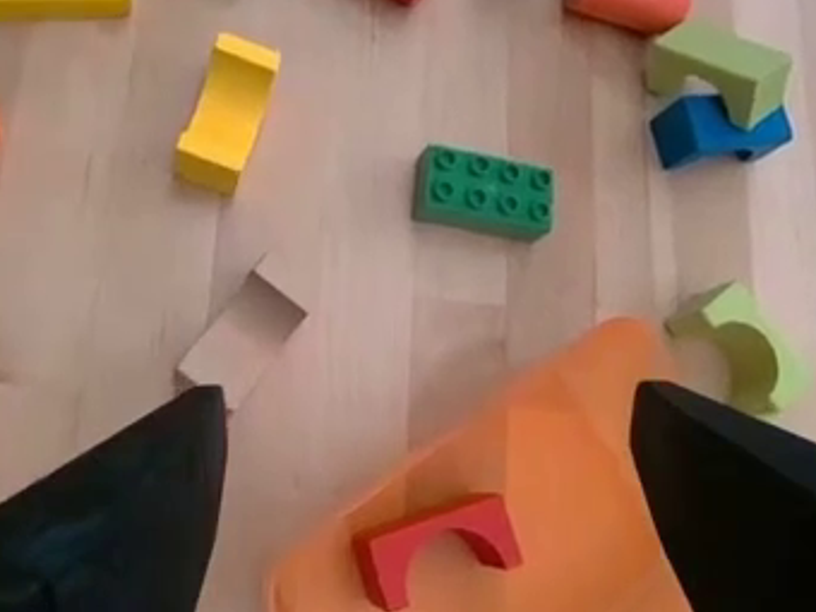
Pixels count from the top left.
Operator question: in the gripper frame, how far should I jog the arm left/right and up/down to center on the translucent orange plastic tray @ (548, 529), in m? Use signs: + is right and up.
0.078, -0.169
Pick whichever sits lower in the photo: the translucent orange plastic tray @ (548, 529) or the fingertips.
the translucent orange plastic tray @ (548, 529)
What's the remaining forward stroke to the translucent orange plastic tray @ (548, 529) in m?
0.201
